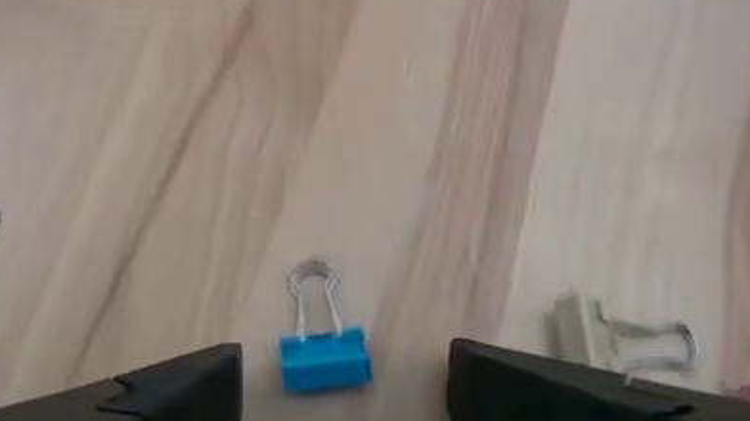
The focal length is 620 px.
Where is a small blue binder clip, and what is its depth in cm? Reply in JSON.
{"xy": [326, 356], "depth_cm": 10.9}
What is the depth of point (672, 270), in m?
0.115
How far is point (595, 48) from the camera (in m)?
0.136
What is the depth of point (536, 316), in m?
0.114
